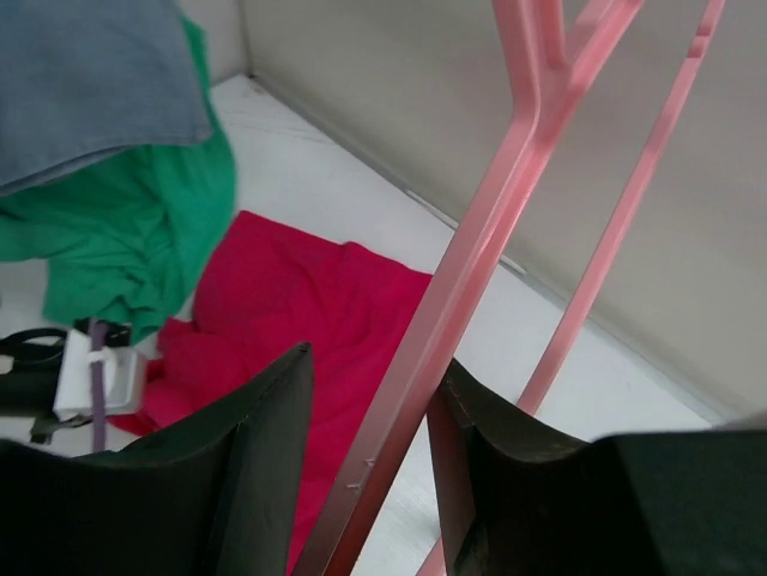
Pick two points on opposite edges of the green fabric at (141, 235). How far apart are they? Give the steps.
Real span ≈ 26.0 cm
Edges: (49, 279), (233, 192)
Span in pixels = √((233 - 49)² + (279 - 192)²) = 204 px
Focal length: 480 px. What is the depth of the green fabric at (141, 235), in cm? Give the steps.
Depth = focal length · real span / span in pixels = 480 · 26.0 / 204 = 61.2 cm
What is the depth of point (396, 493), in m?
0.561
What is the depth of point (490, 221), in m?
0.110
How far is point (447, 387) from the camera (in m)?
0.104
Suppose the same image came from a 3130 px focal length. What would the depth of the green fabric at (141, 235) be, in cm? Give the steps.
Depth = focal length · real span / span in pixels = 3130 · 26.0 / 204 = 398.9 cm
